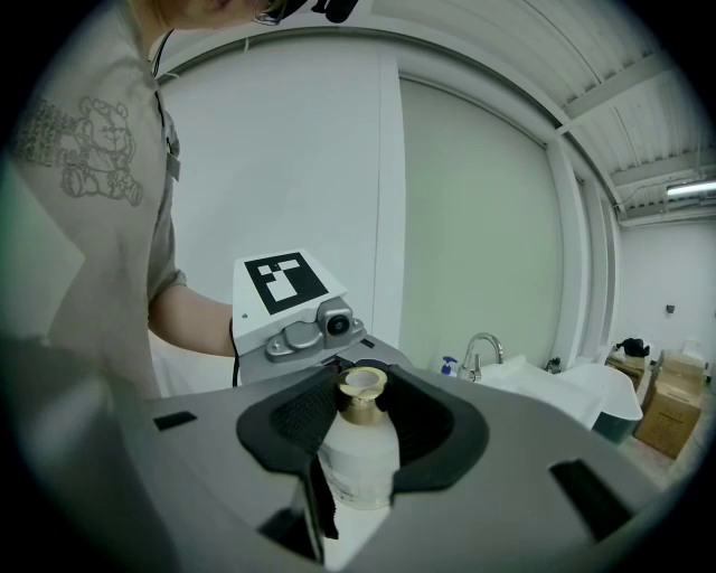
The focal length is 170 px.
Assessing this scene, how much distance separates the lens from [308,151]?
1.542 feet

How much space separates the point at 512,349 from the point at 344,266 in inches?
45.39

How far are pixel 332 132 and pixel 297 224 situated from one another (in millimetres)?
369

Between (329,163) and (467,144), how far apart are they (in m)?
0.862

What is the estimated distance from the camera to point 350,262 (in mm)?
507

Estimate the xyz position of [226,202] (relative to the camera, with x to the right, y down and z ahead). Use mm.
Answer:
(-449, -278, 442)

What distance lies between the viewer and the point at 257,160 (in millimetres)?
448

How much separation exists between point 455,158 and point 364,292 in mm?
877

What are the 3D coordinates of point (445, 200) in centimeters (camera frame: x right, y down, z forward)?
(39.8, -39.9, 70.1)

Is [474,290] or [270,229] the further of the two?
[474,290]

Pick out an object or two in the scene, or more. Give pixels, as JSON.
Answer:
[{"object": "bottle", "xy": [359, 449]}]

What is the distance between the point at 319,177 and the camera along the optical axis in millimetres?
481

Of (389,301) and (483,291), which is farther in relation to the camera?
(483,291)

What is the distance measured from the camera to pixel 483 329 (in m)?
0.763

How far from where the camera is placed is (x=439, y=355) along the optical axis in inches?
28.54

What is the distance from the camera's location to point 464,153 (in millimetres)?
714

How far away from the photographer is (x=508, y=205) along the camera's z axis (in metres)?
0.767

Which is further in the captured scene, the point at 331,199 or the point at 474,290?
the point at 474,290
